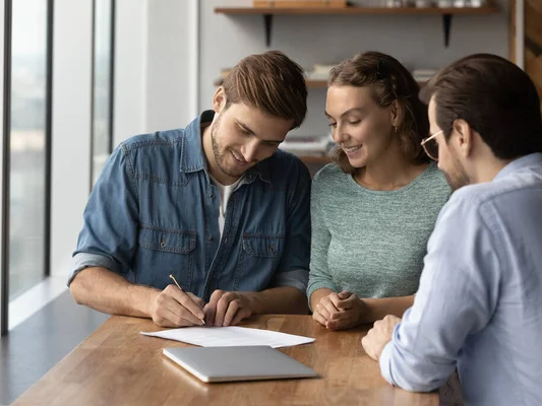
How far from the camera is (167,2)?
231 inches

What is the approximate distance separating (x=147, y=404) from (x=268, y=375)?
24cm

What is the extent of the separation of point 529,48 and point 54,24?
9.32 feet

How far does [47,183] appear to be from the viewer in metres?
5.26

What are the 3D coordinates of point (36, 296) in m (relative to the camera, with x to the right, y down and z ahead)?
(-1.23, 0.49, 4.75)

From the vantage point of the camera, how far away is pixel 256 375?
163 cm

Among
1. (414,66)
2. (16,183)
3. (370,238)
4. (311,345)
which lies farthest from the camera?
(414,66)

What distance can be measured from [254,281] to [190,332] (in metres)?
0.51

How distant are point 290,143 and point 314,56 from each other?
753 mm

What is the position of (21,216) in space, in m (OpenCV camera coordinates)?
(-1.31, 0.07, 4.77)

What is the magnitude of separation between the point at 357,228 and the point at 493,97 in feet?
2.95

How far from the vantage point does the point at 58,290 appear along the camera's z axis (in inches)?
194

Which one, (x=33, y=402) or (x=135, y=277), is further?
(x=135, y=277)

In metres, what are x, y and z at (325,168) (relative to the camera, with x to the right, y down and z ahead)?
(0.16, -0.10, 2.56)

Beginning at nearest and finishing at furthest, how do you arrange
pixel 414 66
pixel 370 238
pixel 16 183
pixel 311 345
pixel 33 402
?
pixel 33 402 < pixel 311 345 < pixel 370 238 < pixel 16 183 < pixel 414 66

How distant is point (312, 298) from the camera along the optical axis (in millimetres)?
2362

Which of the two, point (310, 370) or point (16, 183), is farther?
point (16, 183)

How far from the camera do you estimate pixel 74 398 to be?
154 centimetres

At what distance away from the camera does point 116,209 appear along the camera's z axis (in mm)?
2377

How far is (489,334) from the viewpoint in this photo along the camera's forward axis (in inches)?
61.1

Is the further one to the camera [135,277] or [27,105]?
[27,105]

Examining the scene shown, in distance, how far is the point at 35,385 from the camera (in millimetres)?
1596

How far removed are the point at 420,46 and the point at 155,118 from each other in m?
1.76
